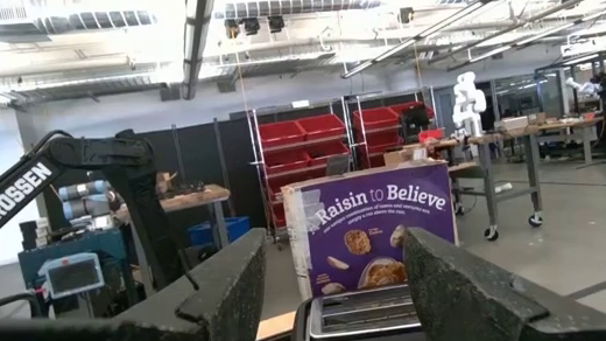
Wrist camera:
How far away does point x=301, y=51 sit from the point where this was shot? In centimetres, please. 472.8 centimetres
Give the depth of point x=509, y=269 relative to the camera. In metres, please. 2.648 metres
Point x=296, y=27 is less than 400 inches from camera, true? Yes
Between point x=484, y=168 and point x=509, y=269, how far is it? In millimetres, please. 1001 millimetres
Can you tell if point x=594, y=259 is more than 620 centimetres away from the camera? No
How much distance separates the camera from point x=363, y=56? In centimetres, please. 488.5 centimetres
